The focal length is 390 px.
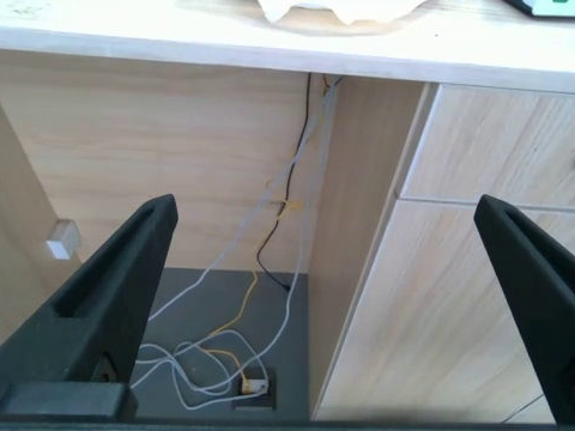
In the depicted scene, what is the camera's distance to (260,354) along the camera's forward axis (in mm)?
1124

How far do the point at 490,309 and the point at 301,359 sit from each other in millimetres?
721

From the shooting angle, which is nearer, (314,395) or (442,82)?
(442,82)

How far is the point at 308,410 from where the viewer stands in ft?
3.615

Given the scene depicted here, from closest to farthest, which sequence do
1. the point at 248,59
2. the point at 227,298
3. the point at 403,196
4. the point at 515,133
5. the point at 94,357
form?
the point at 94,357, the point at 248,59, the point at 515,133, the point at 403,196, the point at 227,298

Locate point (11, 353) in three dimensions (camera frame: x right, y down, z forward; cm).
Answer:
(-4.9, 2.5, 7.5)

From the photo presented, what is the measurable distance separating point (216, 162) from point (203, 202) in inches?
6.08

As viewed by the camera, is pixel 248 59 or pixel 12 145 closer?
pixel 248 59

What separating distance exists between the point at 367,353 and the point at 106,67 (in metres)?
0.788

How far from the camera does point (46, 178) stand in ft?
3.706

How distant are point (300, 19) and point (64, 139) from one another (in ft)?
2.915

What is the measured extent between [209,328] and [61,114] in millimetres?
695

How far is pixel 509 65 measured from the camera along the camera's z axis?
0.327 meters

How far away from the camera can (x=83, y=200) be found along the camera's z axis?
1181 millimetres

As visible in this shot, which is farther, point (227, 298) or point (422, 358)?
point (227, 298)

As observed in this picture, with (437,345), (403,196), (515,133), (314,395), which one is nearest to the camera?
(515,133)

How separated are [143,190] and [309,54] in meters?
0.931

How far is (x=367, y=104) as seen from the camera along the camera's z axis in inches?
23.21

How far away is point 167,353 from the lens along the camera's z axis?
1174mm

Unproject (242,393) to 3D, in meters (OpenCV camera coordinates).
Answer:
(-0.121, 0.489, 1.118)

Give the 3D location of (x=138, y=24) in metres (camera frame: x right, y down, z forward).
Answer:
(-0.117, -0.151, 0.330)

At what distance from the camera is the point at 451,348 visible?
66.0 centimetres

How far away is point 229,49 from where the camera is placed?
308 millimetres
